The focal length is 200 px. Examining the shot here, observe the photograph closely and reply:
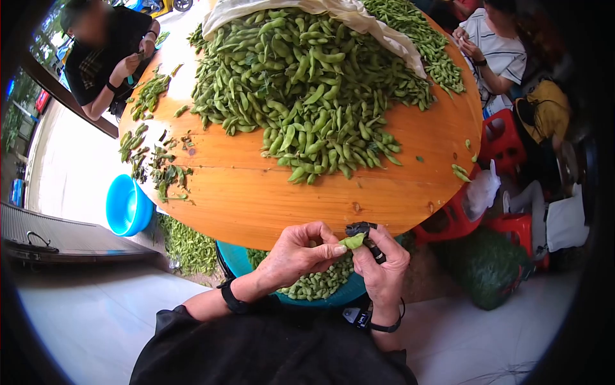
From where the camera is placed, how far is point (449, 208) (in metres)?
0.65

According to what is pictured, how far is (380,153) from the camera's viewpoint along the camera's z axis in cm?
33.8

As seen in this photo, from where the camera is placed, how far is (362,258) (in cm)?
22.8

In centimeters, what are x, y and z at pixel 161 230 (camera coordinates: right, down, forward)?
(-87.3, 31.1, 102.0)

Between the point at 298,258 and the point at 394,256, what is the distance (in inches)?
4.95

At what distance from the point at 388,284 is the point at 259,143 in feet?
1.01

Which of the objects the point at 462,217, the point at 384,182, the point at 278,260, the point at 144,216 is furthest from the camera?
the point at 144,216

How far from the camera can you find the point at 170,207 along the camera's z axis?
0.33 metres

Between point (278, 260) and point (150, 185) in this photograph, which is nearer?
point (278, 260)

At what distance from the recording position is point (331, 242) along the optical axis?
0.861ft

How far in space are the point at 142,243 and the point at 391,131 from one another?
4.949 ft

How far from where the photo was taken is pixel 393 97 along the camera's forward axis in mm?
361

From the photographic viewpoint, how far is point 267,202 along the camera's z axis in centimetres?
32.6

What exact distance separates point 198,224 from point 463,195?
920mm

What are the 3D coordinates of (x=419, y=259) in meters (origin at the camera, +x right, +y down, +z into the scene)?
(0.784, 0.496, 1.010)

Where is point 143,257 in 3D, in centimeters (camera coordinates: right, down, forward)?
(-92.4, 45.5, 84.0)

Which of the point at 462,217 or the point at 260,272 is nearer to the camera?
the point at 260,272

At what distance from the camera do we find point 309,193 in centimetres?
33.1

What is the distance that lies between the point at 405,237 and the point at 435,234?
191 mm

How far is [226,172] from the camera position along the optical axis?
0.34 metres

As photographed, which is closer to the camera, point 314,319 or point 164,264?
point 314,319

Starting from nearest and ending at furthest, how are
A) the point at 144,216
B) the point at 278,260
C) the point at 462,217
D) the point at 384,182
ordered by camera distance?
the point at 278,260 < the point at 384,182 < the point at 462,217 < the point at 144,216

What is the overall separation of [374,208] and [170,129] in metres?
0.45
